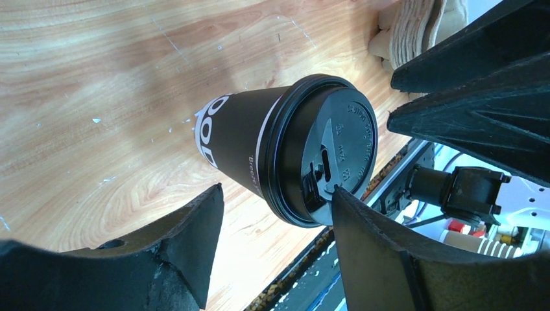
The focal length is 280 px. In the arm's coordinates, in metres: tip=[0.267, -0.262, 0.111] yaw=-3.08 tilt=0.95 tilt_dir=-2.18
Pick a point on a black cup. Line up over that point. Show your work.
Black cup: pixel (287, 137)
Going straight down, the gripper lands at: (277, 190)
Offset right in the picture ≈ -0.002 m
Offset up in the picture ≈ 0.029 m
Picture right, in the arm's axes = (cos(yaw), sin(yaw)) = (cos(-3.08), sin(-3.08)) = (-0.998, -0.062)
Picture up, in the arm's axes = (-sin(yaw), cos(yaw)) = (0.062, -0.998)
Move = offset right × picture right + offset up × picture up = -0.002 × (-0.998, -0.062) + 0.029 × (0.062, -0.998) = (0.004, -0.029) m
Goal = tip + move = (0.267, -0.262) + (0.004, -0.029) = (0.271, -0.291) m
Distance to move = √(0.004² + (-0.029)²) = 0.029 m
Lined up before the move (within 0.02 m)? 0.029 ≥ 0.02, so no
